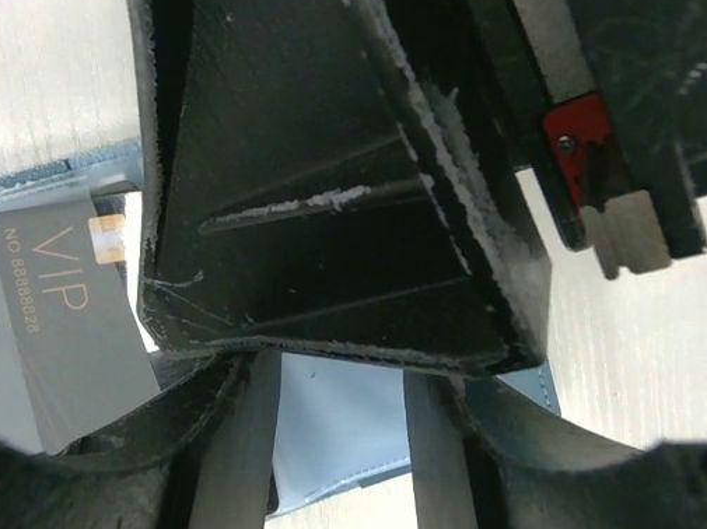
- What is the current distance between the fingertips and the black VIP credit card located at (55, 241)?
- About 2.7 in straight-line.
